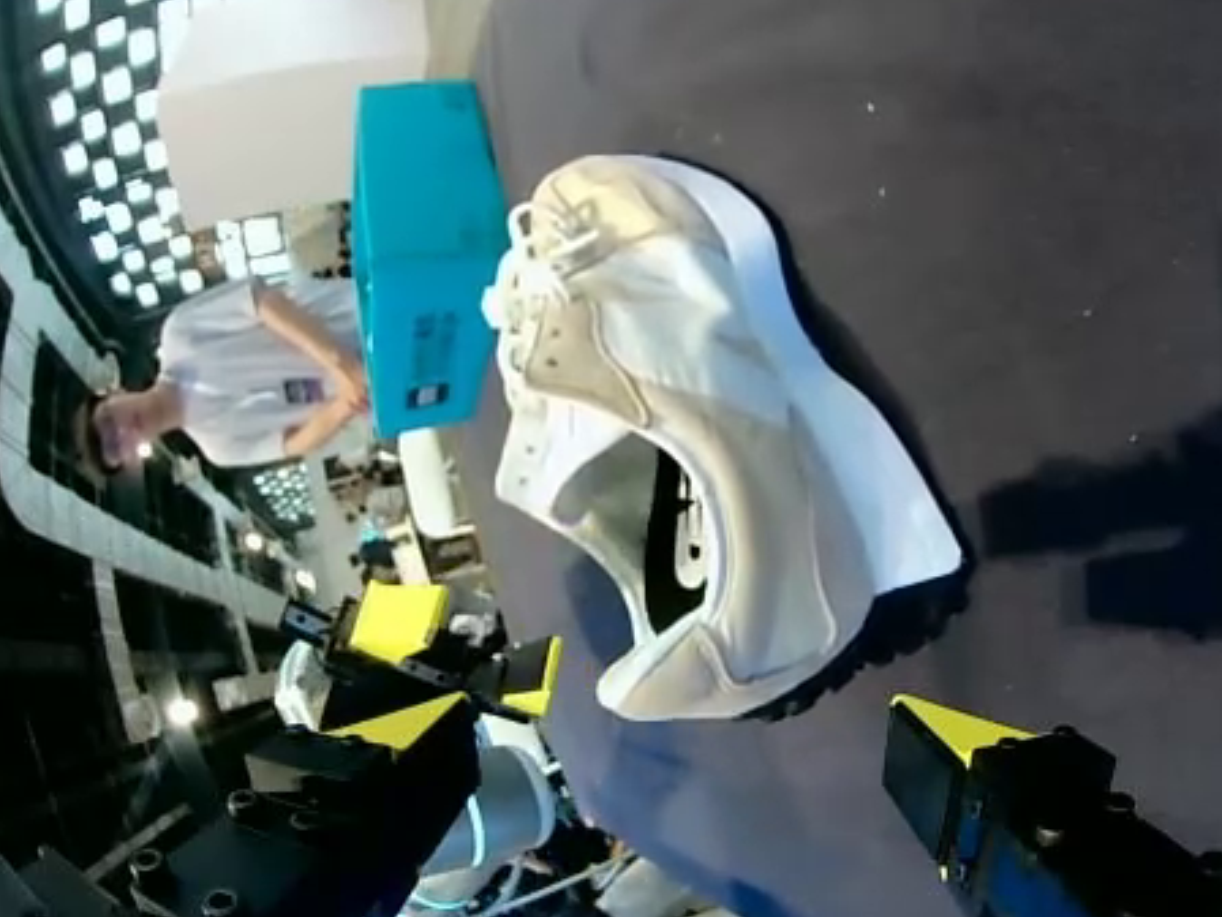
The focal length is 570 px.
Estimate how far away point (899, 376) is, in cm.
19.0
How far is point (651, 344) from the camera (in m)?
0.180
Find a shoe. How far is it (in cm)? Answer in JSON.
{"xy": [635, 360], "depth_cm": 17.5}
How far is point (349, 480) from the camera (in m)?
6.632
